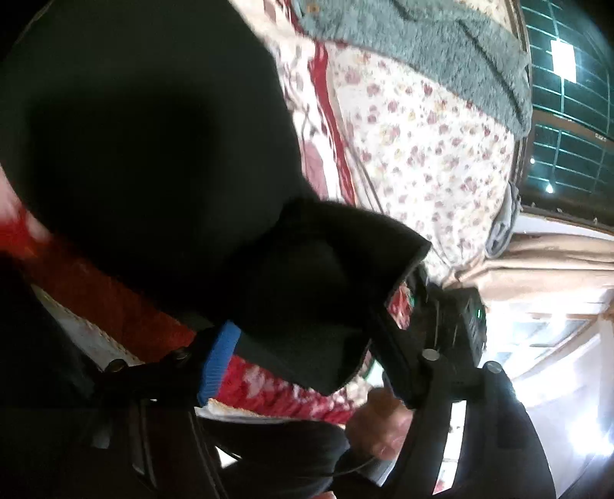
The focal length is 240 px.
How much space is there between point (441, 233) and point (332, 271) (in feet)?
2.531

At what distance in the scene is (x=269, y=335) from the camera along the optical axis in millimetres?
118

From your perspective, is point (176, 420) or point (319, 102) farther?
point (319, 102)

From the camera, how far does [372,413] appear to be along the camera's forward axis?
16.6cm

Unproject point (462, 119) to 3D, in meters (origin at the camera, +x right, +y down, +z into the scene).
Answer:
(0.398, -0.331, 0.424)

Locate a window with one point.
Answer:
(568, 96)

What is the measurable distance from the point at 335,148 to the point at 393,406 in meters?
0.397

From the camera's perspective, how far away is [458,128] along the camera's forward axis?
0.445 meters

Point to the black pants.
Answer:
[154, 146]

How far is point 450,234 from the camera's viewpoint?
2.363 feet

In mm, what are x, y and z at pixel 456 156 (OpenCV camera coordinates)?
(415, -258, 507)

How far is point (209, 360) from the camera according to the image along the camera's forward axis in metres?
0.075

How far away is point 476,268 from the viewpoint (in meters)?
0.831

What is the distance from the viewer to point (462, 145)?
480 mm

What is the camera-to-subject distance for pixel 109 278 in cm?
8.4

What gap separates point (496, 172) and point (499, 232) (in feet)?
0.950

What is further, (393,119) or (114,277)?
(393,119)

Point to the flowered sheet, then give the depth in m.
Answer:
(422, 154), 0.511 m

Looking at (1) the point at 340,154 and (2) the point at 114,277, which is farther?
(1) the point at 340,154

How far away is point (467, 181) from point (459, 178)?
0.032 meters
